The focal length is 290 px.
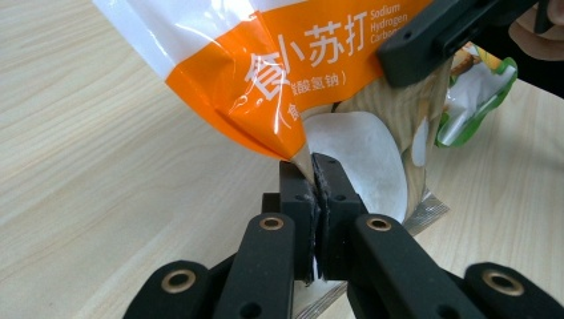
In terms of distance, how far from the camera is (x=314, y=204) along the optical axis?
0.081 meters

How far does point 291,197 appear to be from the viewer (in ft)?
0.260

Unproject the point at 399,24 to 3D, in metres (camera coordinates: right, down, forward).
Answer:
(0.046, -0.052, 0.110)

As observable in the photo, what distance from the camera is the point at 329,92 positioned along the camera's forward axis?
106 mm

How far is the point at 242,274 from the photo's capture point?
55mm

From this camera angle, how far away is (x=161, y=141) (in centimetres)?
18.8

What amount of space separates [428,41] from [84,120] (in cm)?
20.2

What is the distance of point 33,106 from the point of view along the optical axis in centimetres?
18.8

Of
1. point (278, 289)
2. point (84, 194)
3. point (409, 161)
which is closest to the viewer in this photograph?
point (278, 289)

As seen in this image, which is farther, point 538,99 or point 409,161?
point 538,99

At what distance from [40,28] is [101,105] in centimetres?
11.1

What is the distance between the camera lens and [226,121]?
74 millimetres

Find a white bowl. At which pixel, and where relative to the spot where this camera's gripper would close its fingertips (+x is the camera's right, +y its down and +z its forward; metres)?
(359, 153), offset (0.019, -0.009, -0.006)

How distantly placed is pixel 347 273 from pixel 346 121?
0.058m

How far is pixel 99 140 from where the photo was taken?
0.180 meters

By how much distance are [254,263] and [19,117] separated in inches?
8.21

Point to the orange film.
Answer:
(236,95)

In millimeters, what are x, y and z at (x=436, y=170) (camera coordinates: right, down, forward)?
(115, 9, 211)

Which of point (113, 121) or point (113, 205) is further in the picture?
point (113, 121)
